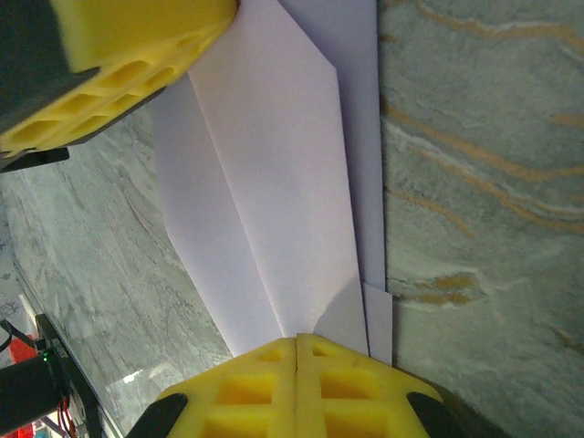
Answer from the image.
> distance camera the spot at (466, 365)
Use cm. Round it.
~6cm
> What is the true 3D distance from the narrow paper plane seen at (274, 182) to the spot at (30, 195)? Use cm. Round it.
~38cm
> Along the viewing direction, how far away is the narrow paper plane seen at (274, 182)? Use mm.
~89mm
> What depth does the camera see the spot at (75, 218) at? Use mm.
~247mm
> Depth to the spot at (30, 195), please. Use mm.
~364mm
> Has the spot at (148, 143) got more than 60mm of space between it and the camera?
Yes
